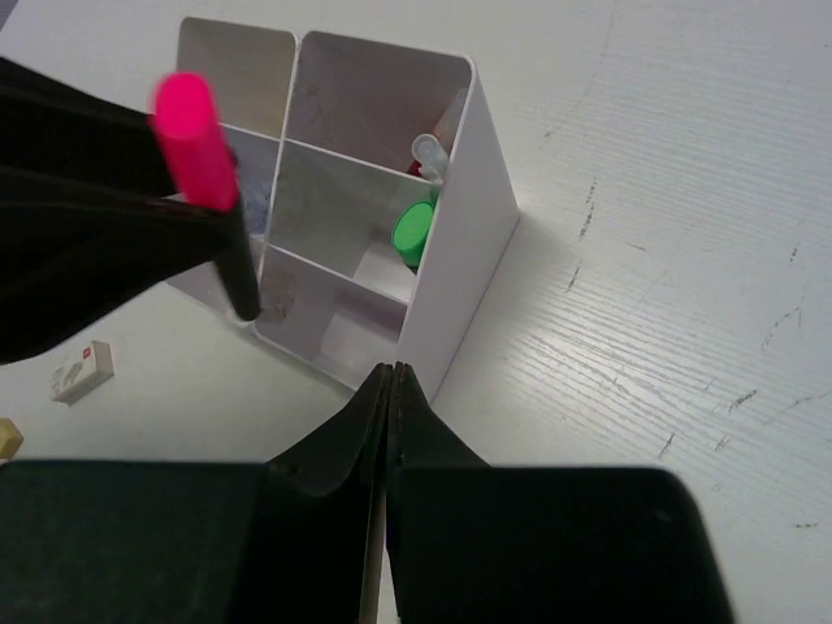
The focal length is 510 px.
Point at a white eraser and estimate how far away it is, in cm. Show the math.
Pixel: (87, 367)
Edges: (51, 393), (109, 354)
Size in the image = sqrt((109 - 51)**2 + (393 - 354)**2) = 70 px
True size ~ 5.9 cm
Depth = focal length * true size / size in the image = 510 * 5.9 / 70 = 43.0 cm
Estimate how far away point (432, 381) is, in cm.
29.8
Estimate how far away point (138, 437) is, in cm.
39.6
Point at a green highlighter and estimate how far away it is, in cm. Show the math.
Pixel: (411, 230)
Edges: (402, 259), (419, 202)
Size in the image = sqrt((419 - 402)**2 + (259 - 202)**2) = 59 px
True size ~ 2.6 cm
Depth = focal length * true size / size in the image = 510 * 2.6 / 59 = 22.5 cm
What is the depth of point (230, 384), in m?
0.375
